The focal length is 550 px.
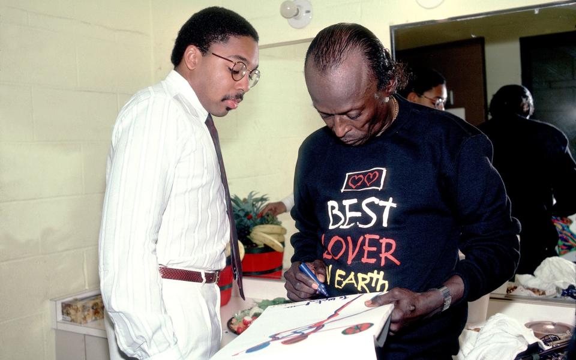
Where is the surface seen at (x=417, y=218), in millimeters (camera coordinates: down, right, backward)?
(74, 250, -1056)

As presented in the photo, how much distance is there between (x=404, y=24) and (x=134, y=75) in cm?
126

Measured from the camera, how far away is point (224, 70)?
147 cm

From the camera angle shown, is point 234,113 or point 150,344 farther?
point 234,113

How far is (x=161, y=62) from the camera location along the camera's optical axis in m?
2.60

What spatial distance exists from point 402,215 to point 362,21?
3.98 feet

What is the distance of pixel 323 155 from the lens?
1214 millimetres

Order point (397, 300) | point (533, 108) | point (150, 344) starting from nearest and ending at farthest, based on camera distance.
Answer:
point (397, 300), point (150, 344), point (533, 108)

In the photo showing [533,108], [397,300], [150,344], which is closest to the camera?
[397,300]

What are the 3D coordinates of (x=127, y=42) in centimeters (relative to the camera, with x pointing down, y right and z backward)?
(-63, -73, -249)

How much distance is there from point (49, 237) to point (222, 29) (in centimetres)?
120

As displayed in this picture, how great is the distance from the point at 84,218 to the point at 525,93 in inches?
69.4

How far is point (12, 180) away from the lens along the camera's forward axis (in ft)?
6.68

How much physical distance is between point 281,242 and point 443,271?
4.12ft

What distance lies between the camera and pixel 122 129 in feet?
4.23

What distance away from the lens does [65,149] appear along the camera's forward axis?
7.27 feet

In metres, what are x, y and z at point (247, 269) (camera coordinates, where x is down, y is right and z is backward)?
(0.38, -0.17, -2.30)

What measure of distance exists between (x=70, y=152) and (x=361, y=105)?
1571 millimetres

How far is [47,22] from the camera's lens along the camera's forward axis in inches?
84.8

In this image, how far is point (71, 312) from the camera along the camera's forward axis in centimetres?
209

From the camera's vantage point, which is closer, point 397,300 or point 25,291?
point 397,300

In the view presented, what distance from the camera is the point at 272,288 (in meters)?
2.26

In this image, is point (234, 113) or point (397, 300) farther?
point (234, 113)
